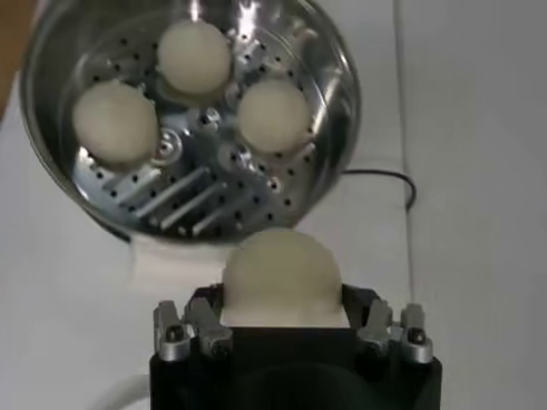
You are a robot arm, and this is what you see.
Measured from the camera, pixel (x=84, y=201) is 27.1 centimeters away.
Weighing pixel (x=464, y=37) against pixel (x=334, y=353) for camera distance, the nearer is pixel (x=334, y=353).
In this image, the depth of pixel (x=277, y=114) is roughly 36.8 centimeters.
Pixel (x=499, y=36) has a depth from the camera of 71.3 centimeters.
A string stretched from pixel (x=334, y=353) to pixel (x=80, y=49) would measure 37.4 centimeters.
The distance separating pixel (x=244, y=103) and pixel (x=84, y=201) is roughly 18.6 centimeters.
